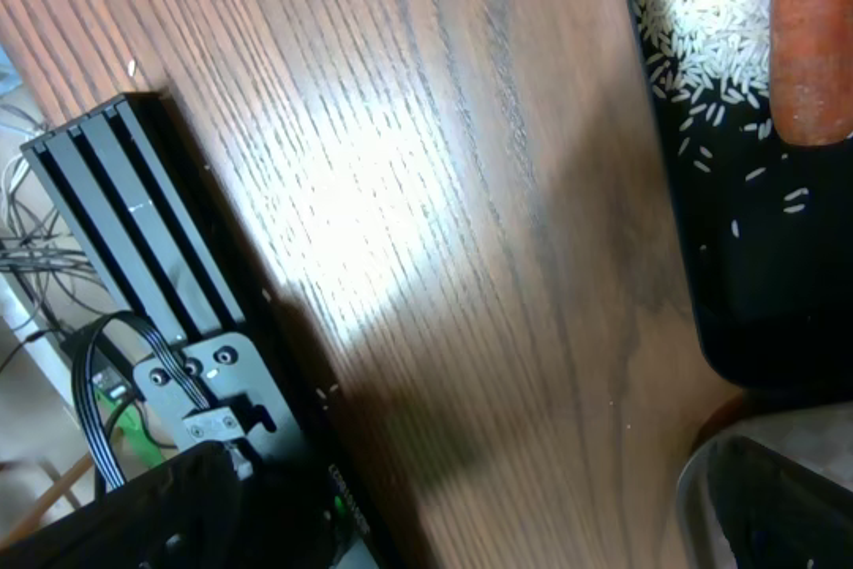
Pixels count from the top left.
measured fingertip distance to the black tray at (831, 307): 189 mm
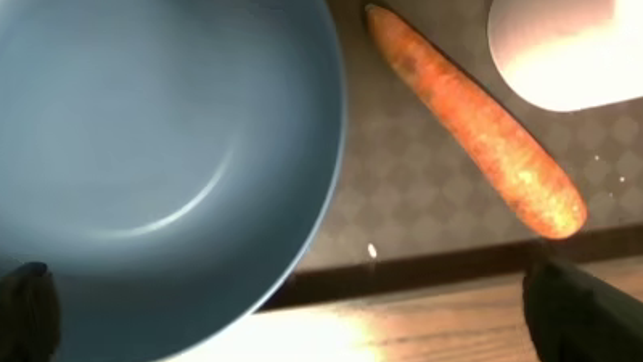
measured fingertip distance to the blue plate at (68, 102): 175 mm
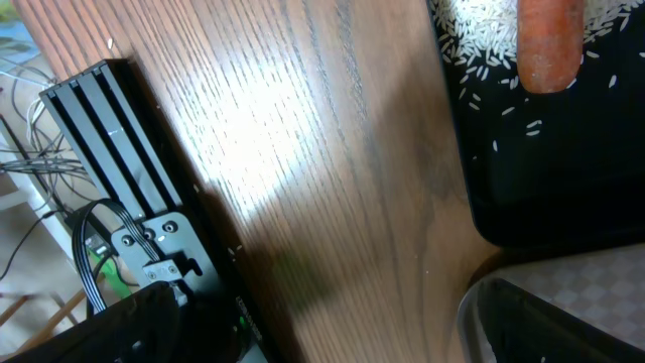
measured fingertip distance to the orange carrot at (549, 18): 168 mm
